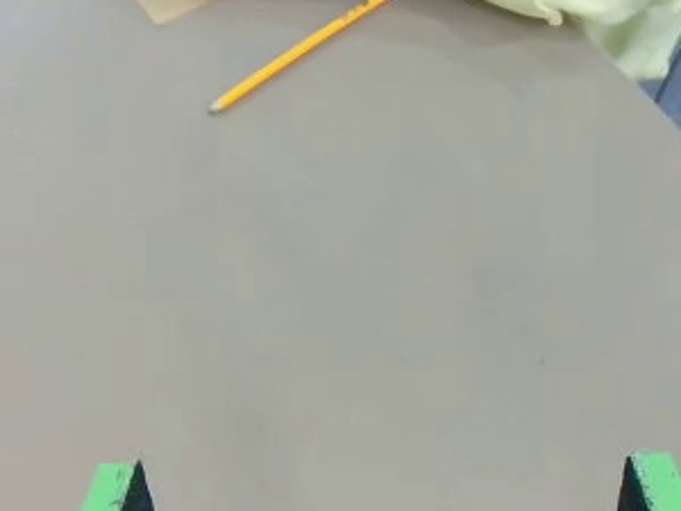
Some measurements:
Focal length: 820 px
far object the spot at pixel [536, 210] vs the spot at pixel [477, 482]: spot at pixel [536, 210]
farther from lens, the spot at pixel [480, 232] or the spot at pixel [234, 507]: spot at pixel [480, 232]
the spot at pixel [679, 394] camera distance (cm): 49
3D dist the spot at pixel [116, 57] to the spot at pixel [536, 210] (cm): 32
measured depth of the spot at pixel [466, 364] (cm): 50
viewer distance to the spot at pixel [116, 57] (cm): 58
